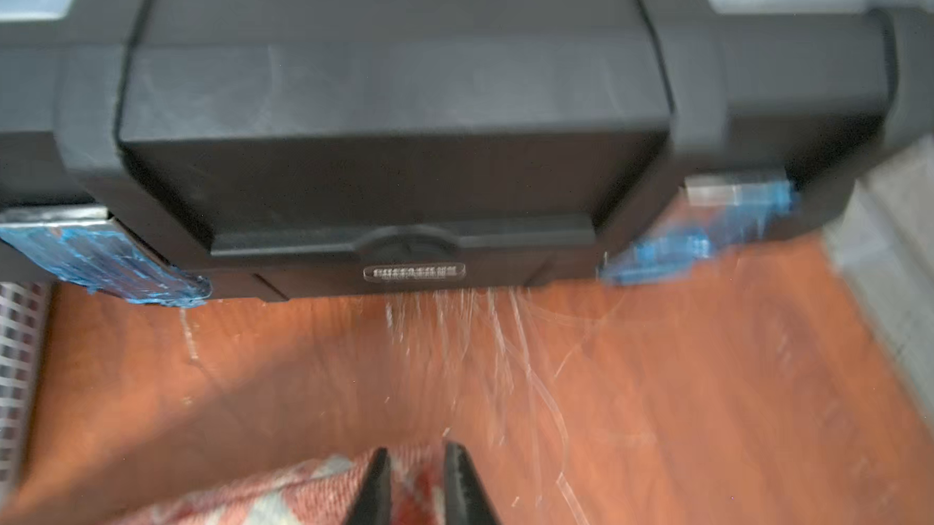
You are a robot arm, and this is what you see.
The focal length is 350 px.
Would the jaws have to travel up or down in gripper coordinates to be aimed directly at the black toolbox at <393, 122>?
Move up.
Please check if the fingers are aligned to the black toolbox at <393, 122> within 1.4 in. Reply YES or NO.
NO
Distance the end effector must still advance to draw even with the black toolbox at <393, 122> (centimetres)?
About 4.5 cm, forward only.
